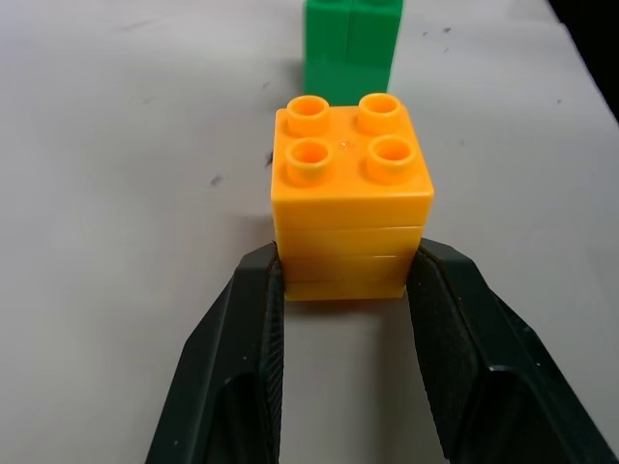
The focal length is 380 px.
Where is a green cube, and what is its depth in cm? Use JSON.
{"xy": [350, 40], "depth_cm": 12.0}
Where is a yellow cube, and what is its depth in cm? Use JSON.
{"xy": [350, 193], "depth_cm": 7.7}
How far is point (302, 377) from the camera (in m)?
0.086
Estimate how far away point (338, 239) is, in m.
0.085
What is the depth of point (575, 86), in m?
0.158
